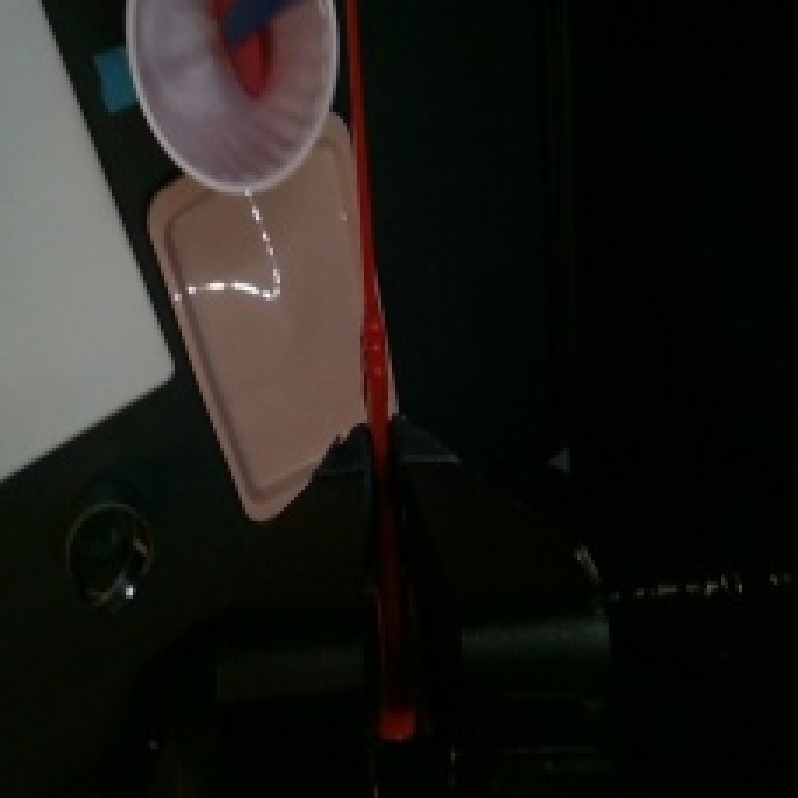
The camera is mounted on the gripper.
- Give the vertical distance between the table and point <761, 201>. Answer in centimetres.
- about 17.2 centimeters
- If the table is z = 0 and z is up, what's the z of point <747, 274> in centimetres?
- about 17.1 centimeters
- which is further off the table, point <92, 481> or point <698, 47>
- point <698, 47>
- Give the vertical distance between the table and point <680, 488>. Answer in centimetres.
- about 14.6 centimeters
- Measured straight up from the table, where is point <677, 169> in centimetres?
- about 11.0 centimeters
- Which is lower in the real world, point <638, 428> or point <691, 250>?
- point <638, 428>
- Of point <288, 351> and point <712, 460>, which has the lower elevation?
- point <288, 351>
